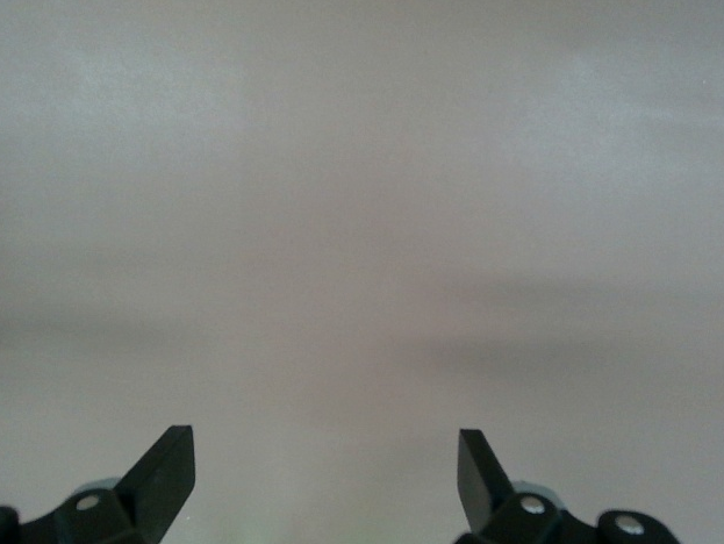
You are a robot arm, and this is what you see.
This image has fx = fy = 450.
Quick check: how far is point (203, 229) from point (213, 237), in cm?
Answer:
1.4
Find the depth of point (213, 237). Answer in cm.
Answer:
51.8
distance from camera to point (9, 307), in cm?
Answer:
52.5
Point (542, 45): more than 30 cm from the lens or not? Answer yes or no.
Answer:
yes
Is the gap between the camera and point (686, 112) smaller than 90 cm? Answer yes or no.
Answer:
yes
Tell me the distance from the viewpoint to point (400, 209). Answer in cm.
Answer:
51.9
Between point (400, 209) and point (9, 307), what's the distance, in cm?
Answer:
47.4
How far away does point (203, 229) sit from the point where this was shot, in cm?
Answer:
51.5
